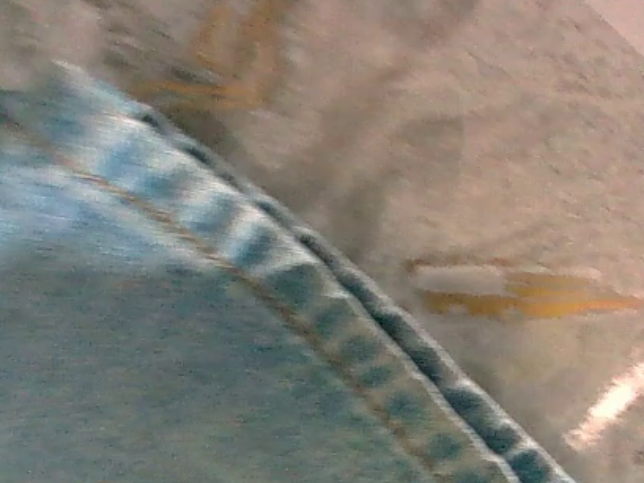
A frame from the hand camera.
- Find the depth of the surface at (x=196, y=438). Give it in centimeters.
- It's about 14.0 centimeters away.
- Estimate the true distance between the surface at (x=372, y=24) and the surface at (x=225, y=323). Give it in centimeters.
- My estimate is 7.0 centimeters.
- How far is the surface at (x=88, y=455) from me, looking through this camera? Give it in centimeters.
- 14.2 centimeters from the camera.
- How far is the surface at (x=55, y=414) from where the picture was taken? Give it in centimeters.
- The camera is 14.1 centimeters from the surface at (x=55, y=414).
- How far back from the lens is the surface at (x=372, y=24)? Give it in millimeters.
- That's 127 millimeters.
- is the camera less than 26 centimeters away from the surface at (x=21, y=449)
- yes
